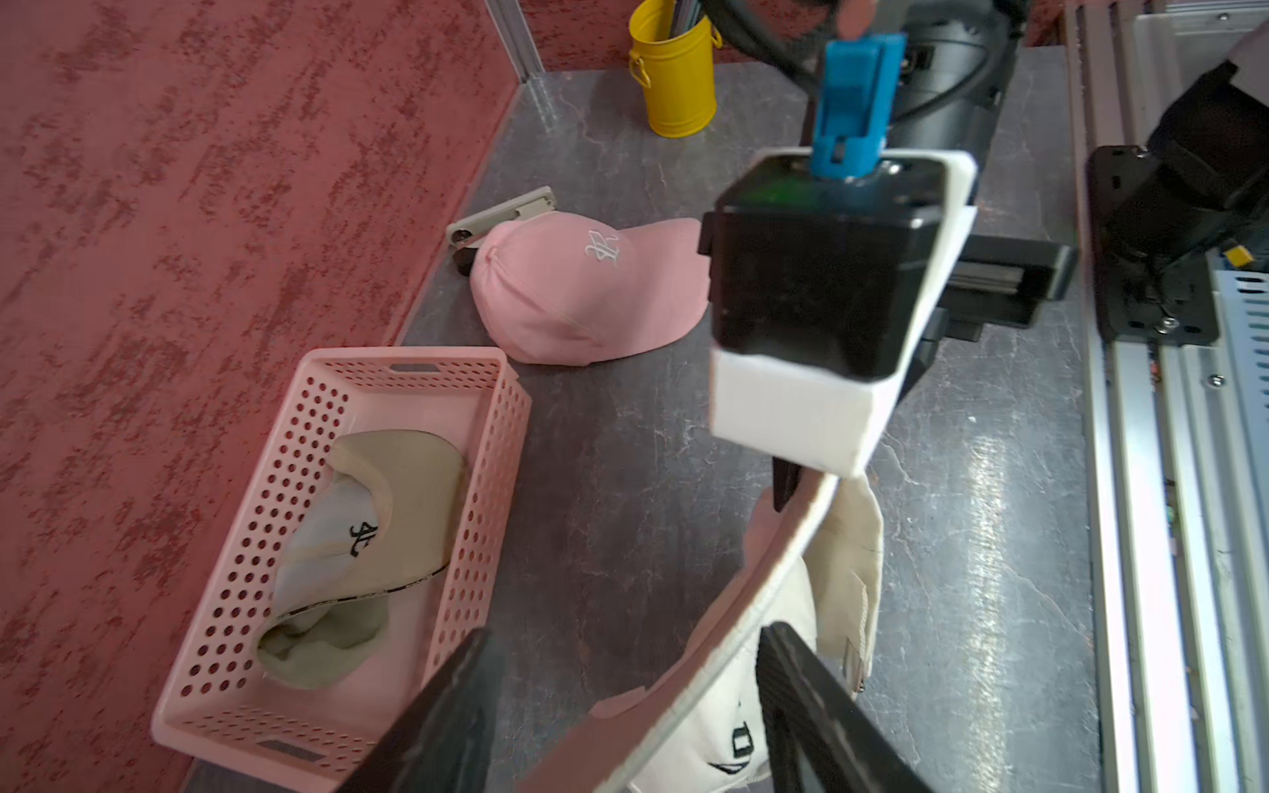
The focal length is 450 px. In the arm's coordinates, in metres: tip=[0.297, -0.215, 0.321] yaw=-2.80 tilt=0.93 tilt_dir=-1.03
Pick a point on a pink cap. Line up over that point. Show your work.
Pink cap: at (583, 293)
Going straight down, the gripper lands at: (725, 622)
Offset right in the image ≈ -0.108 m
Offset up in the image ≈ 0.278 m
Image right, in the arm's axes = (cos(yaw), sin(yaw)) = (cos(-2.80), sin(-2.80)) = (-0.942, -0.335)
Image up, in the arm's axes = (-sin(yaw), cos(yaw)) = (0.335, -0.942)
Move = offset right · image right + offset up · image up = -0.108 · (-0.942, -0.335) + 0.278 · (0.335, -0.942) = (0.195, -0.226) m
Goal = tip + move = (0.297, -0.215) + (0.195, -0.226) = (0.492, -0.441) m
Distance to move = √(0.195² + (-0.226)²) = 0.298 m
Lined up before the move (within 0.02 m)? 0.298 ≥ 0.02, so no
